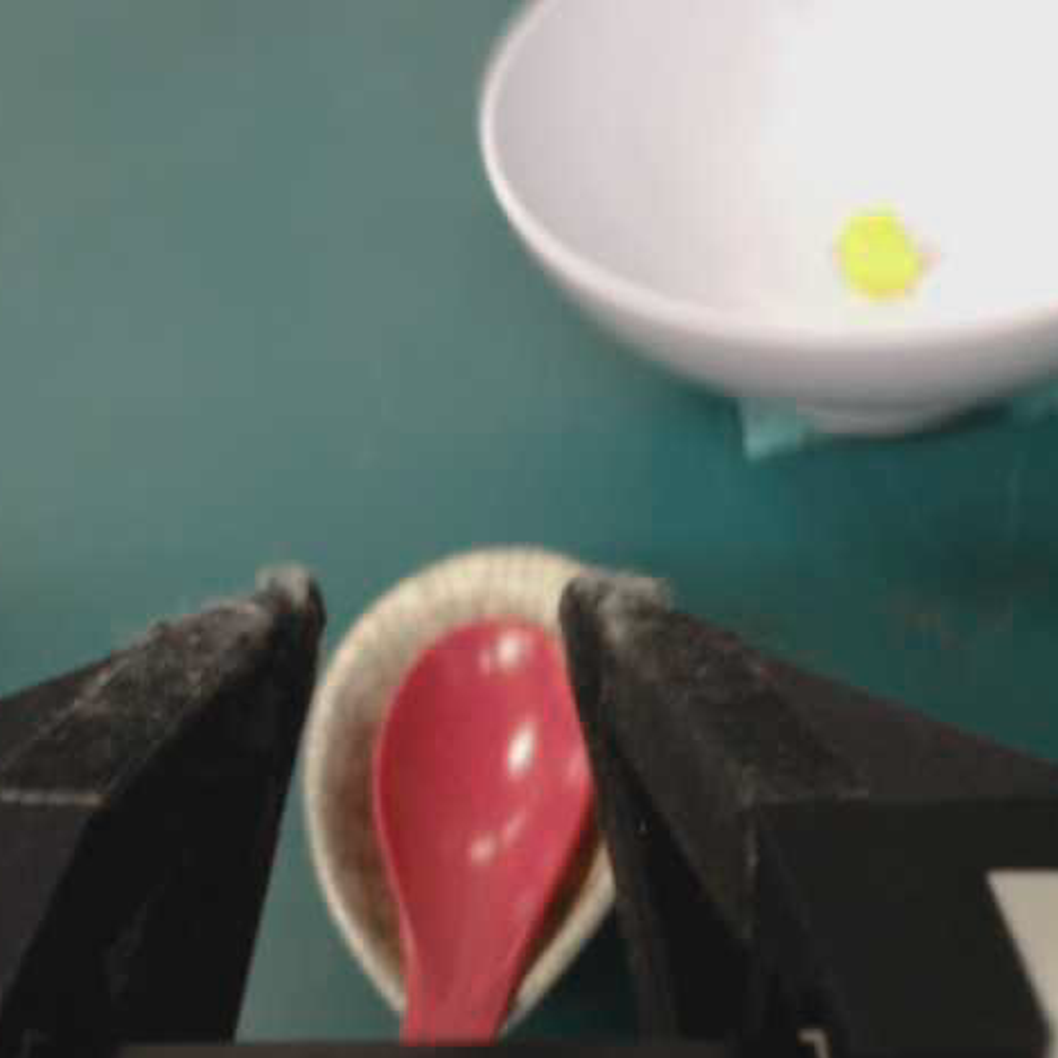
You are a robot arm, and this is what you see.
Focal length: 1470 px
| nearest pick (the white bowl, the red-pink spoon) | The red-pink spoon. |
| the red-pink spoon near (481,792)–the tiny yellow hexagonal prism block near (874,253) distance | 0.148 m. |
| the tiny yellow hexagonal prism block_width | 0.016 m. |
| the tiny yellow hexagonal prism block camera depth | 0.310 m. |
